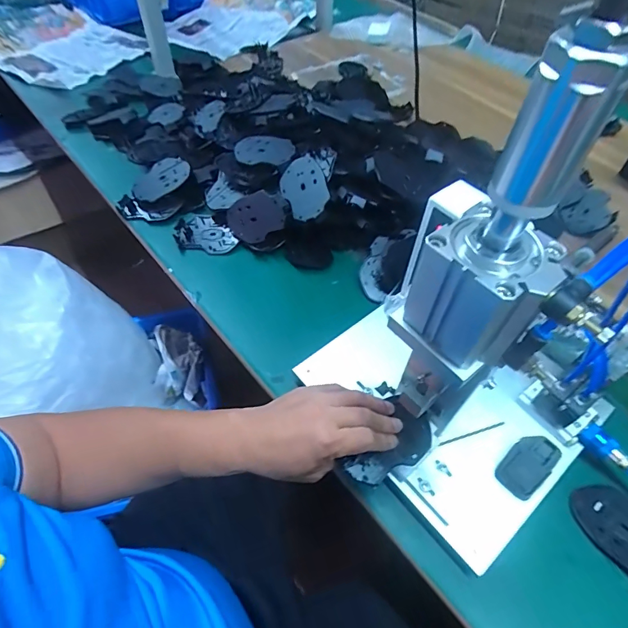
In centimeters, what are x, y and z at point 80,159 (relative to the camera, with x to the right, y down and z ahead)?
(-51.1, -33.9, 89.5)

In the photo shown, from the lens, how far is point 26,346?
2.331ft

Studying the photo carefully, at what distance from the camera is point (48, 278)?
801 mm

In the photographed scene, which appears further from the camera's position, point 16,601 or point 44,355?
point 44,355

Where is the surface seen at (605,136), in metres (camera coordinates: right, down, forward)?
(0.651, -0.397, 0.913)

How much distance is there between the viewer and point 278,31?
55.11 inches

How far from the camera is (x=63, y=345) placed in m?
0.743

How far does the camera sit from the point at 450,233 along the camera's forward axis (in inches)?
9.65

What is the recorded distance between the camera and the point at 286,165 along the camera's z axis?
67.5 centimetres

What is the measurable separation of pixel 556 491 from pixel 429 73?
1256 millimetres

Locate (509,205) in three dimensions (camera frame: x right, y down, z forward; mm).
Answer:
(96, -53, 200)

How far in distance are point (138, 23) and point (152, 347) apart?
2.656 feet

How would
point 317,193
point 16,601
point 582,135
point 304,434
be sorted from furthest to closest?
point 317,193
point 304,434
point 16,601
point 582,135

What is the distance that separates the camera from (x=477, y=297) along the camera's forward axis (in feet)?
0.768

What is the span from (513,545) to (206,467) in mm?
350

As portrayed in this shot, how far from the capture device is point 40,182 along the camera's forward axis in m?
1.333

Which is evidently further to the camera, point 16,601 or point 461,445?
point 461,445

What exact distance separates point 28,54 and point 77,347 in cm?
81.6

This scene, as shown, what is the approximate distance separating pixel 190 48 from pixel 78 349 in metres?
0.917

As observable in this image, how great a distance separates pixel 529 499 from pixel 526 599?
0.098 m

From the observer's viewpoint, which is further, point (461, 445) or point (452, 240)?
point (461, 445)

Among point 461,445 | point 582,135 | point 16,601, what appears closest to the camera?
point 582,135

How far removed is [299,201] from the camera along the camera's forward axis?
65.5cm
